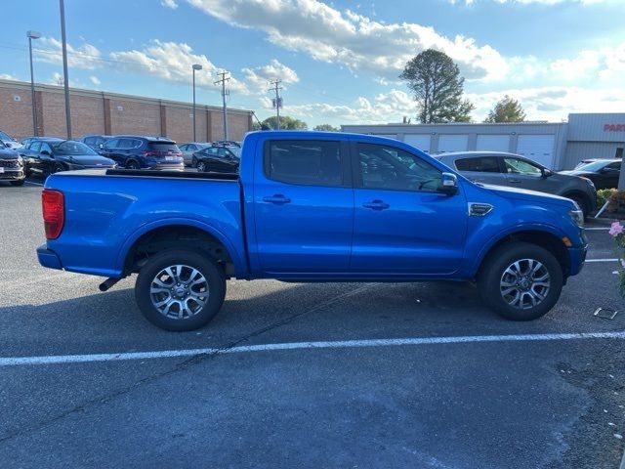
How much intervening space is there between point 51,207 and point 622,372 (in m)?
5.08

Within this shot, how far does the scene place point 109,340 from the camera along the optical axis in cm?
429

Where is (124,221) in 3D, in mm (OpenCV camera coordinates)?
(-1704, -120, 4312)

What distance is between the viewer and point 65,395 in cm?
335

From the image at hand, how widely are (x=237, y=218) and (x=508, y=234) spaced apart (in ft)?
8.79

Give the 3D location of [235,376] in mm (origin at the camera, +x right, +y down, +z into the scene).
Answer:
(-591, 1096, 3670)

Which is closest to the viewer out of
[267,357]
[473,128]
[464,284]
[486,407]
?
[486,407]

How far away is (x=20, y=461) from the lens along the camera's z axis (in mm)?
2645

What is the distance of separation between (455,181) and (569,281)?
3010 mm

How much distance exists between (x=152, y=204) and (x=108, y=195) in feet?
1.32

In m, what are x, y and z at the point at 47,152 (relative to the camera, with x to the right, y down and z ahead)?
(-9.34, -2.87, 16.75)

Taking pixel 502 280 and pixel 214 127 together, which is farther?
pixel 214 127

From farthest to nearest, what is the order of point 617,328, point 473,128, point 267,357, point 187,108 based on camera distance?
point 187,108, point 473,128, point 617,328, point 267,357

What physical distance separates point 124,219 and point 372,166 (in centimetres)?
238

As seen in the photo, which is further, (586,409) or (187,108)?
(187,108)

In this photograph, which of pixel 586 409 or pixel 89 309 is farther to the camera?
pixel 89 309

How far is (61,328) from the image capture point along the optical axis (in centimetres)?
452

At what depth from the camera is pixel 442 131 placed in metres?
44.4

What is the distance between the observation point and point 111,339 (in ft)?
14.2

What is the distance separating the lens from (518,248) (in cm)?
480

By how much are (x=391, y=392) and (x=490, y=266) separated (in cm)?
203

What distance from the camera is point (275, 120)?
69.9m

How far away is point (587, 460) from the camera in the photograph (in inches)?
107
